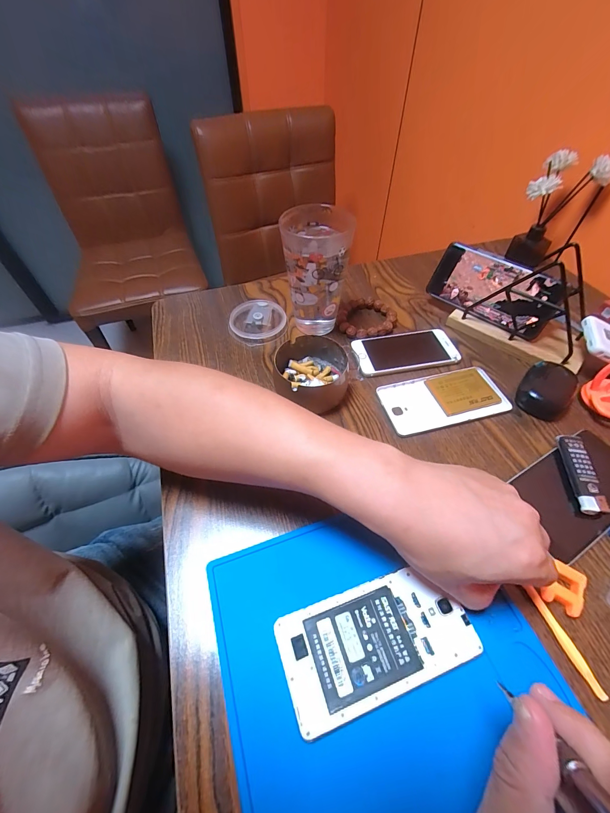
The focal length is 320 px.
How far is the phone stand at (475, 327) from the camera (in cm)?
41.5
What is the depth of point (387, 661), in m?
0.24
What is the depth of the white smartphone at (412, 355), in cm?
43.4
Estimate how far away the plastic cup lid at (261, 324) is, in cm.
47.0
